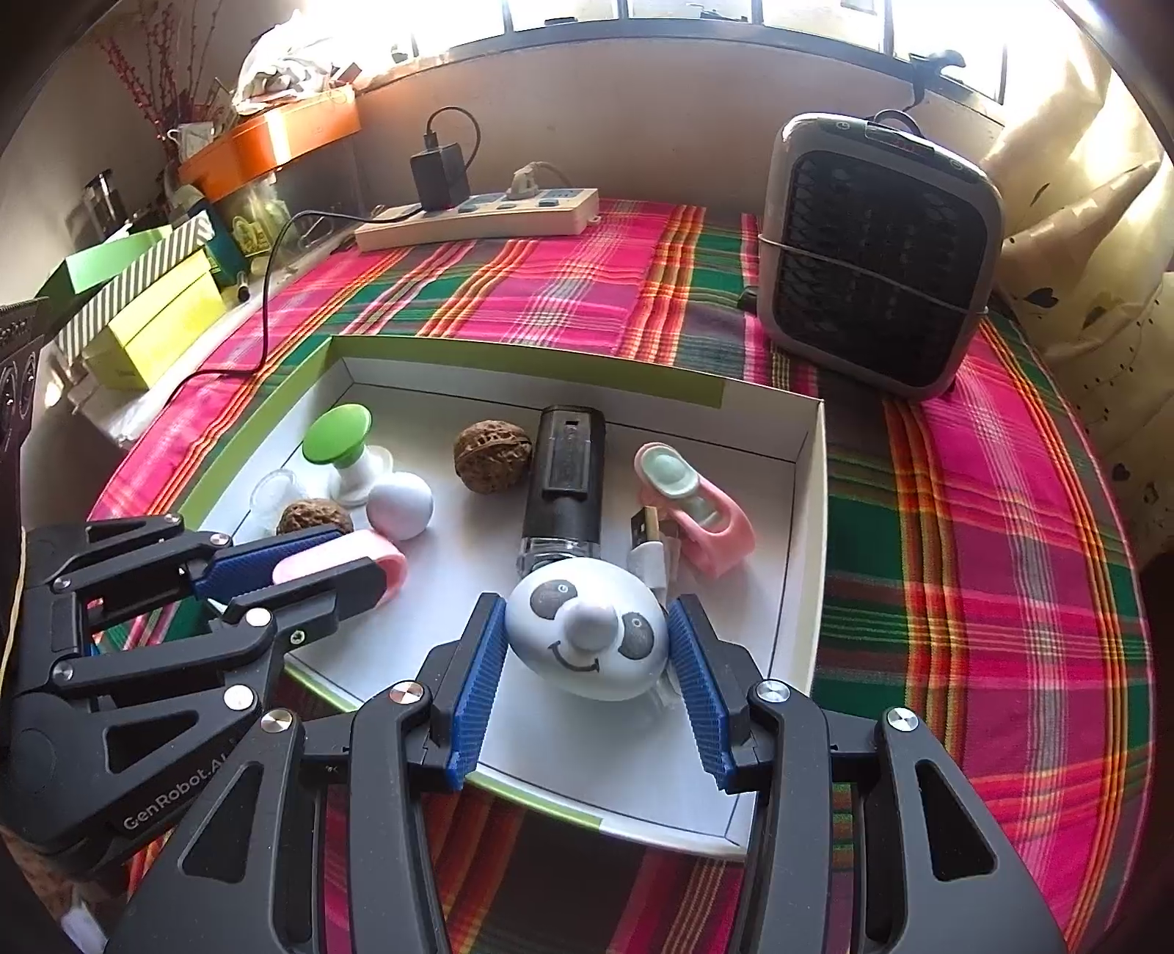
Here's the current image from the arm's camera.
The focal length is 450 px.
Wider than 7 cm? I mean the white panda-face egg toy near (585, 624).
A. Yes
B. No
B
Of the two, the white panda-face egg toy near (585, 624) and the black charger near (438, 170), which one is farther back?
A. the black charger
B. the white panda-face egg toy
A
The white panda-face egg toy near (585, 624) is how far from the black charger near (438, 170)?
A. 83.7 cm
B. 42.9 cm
B
